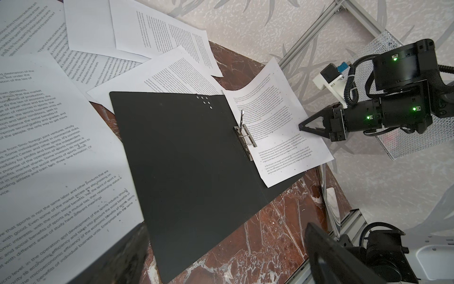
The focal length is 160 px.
**Question:** To extend this photo's scene beyond the black folder, continuing away from the gripper, should I add canvas on the right or left edge?
**Answer:** left

**Question:** Suppose a hand presses on the camera-view right side of the black folder and shoves it sideways; will the black folder go toward the gripper or away from the gripper?
**Answer:** away from the gripper

